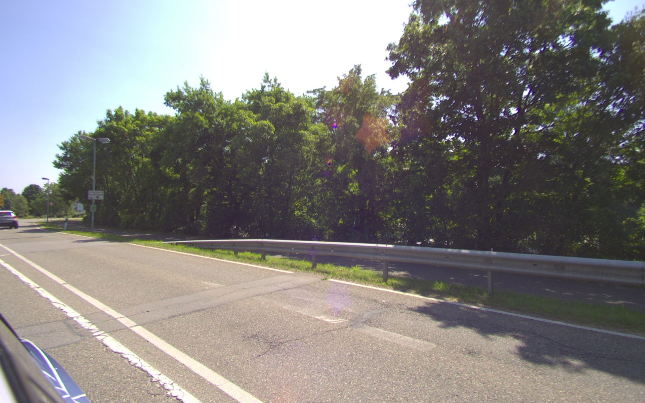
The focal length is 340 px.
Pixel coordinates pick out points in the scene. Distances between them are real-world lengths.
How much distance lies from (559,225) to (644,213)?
2352 millimetres

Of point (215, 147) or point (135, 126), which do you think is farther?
point (135, 126)

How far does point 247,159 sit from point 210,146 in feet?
14.3

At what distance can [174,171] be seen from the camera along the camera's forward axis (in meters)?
24.6

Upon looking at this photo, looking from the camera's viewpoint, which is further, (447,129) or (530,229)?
(447,129)

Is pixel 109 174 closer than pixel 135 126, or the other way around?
pixel 135 126

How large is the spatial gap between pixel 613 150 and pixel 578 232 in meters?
2.27

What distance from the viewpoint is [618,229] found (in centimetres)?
839

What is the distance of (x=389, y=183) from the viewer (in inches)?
512

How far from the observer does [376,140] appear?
44.8 ft

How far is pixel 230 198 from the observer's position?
20889mm

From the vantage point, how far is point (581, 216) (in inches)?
345

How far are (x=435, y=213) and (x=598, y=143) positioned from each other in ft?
16.2

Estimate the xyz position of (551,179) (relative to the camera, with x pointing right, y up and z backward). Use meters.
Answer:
(6.40, 0.56, -9.18)

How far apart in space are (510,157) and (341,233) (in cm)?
743

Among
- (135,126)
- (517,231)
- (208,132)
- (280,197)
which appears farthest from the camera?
(135,126)

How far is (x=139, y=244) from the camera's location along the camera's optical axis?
12955mm

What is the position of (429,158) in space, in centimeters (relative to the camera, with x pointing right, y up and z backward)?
(366, 135, -1099)

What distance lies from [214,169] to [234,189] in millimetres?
2070

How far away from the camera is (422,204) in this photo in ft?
40.0

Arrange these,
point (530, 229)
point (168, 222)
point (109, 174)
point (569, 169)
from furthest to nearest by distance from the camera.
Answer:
point (109, 174) → point (168, 222) → point (530, 229) → point (569, 169)

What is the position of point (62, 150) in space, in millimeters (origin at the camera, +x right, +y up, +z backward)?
(-27589, 5263, -36282)

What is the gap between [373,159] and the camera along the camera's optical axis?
15781 mm
